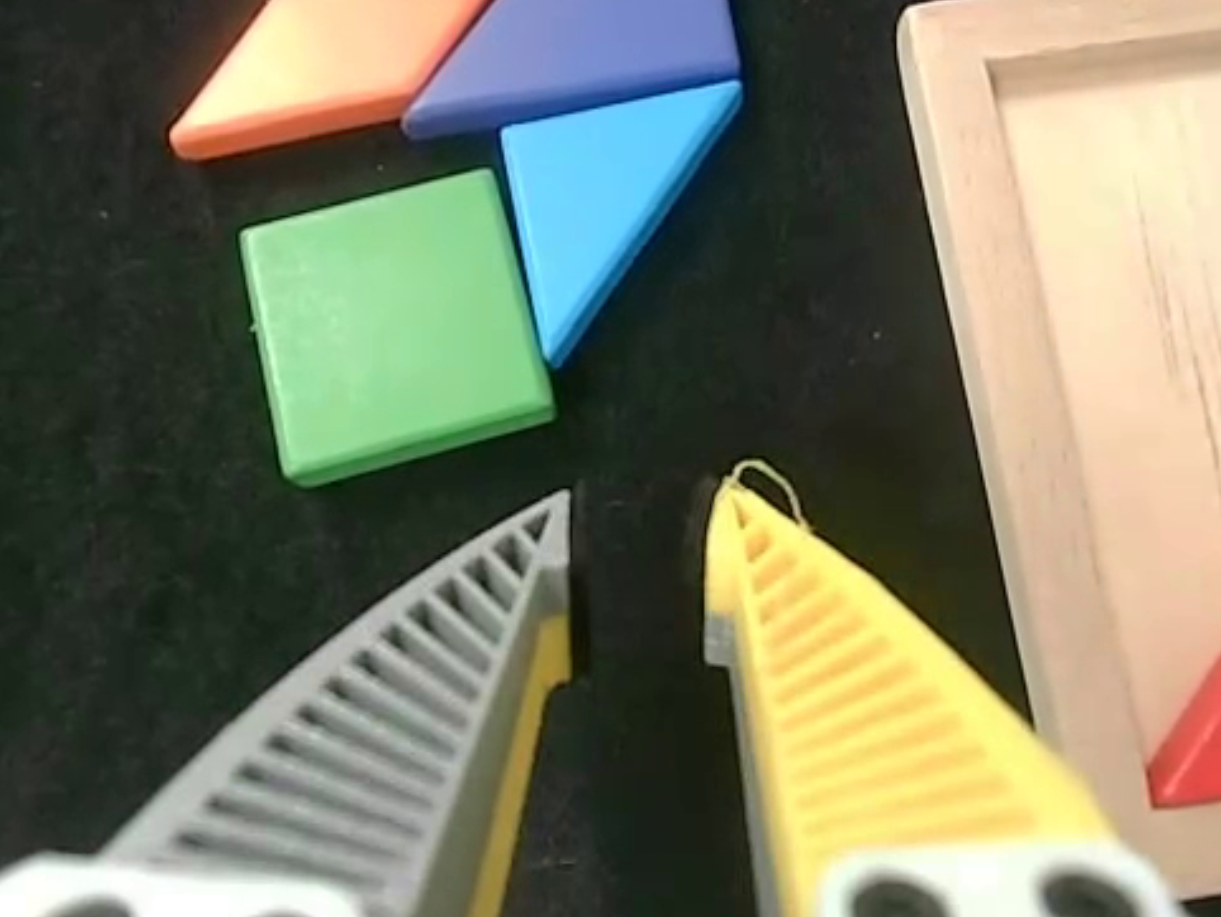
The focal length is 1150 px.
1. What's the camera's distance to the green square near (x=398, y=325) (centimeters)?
about 14.6 centimeters
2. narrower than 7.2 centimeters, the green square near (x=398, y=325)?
yes
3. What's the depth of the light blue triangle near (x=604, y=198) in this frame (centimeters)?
about 15.1 centimeters
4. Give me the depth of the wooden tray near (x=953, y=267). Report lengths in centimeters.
about 15.5 centimeters
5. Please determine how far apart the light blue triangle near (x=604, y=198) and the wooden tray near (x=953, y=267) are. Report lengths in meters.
about 0.048 meters
